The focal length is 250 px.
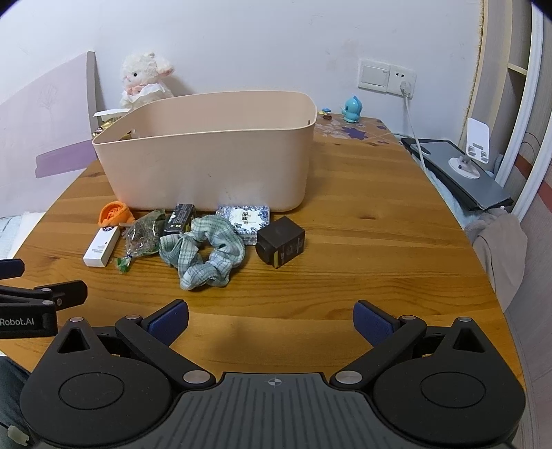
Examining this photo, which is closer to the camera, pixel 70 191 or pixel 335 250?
pixel 335 250

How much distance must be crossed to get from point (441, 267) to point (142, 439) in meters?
0.320

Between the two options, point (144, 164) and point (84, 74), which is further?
point (84, 74)

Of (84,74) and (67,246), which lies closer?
(67,246)

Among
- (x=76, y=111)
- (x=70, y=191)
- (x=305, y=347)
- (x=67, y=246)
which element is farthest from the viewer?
(x=76, y=111)

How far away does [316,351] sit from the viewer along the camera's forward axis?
201mm

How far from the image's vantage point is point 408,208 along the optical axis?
340 millimetres

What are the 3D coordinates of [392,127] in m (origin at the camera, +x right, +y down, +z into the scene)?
(0.357, -0.349, 0.662)

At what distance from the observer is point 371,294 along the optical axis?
0.786 feet

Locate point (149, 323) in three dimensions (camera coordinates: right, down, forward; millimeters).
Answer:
(-49, 32, 91)

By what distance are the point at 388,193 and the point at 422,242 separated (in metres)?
0.108

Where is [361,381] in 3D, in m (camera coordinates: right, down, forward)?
(0.022, 0.035, 0.056)

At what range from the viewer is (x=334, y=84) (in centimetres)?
59.0

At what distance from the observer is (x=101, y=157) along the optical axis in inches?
10.22

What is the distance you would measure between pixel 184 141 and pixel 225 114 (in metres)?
0.201

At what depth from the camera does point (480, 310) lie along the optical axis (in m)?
0.214

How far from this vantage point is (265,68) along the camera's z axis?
1.869ft

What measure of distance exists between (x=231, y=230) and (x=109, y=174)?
0.628 ft

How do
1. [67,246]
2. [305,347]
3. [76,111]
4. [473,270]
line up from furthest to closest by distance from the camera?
1. [76,111]
2. [67,246]
3. [473,270]
4. [305,347]

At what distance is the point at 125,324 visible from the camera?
80mm

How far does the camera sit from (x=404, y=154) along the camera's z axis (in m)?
0.475

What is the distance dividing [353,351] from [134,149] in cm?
30.1

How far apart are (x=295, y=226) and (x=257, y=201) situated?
0.064m
